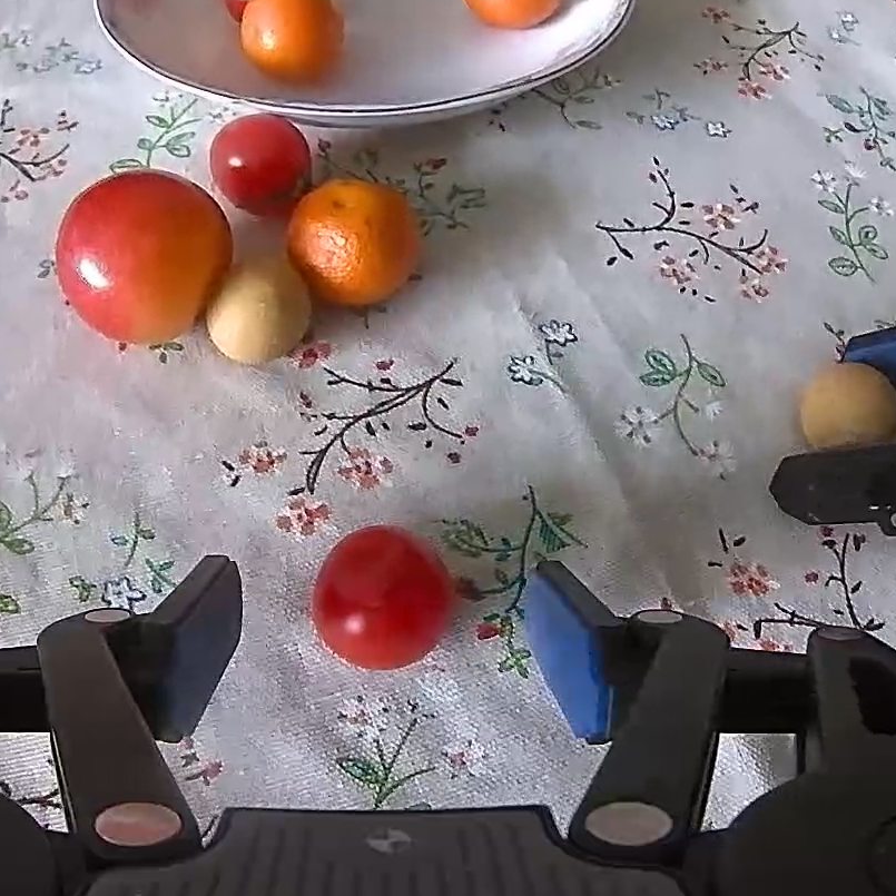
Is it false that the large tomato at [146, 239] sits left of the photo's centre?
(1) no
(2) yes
1
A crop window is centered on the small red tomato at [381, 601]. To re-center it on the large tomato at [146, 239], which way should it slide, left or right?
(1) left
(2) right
1
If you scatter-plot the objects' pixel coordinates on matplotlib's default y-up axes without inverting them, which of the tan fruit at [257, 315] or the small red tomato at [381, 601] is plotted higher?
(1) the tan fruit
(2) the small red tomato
2
